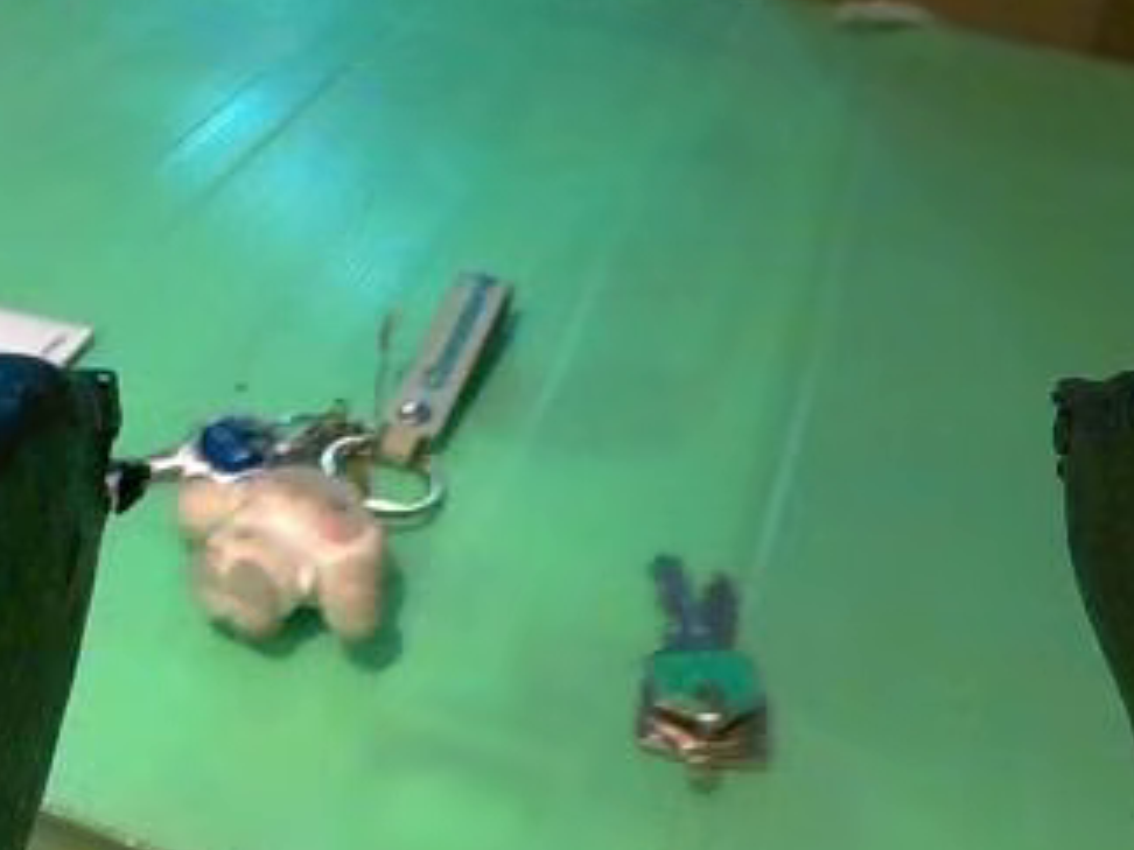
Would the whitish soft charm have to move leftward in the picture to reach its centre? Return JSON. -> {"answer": "no"}
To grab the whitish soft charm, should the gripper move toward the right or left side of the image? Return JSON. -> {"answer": "left"}
